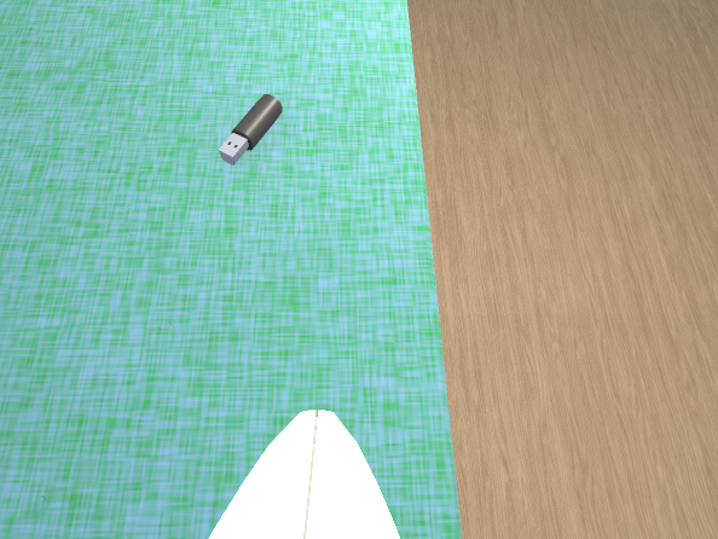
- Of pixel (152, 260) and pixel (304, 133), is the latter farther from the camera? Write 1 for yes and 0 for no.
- 1
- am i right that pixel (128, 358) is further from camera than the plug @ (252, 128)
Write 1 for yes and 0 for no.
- 0
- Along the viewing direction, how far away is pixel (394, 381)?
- 8.1 inches
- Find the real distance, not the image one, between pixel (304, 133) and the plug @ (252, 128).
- 1.1 inches
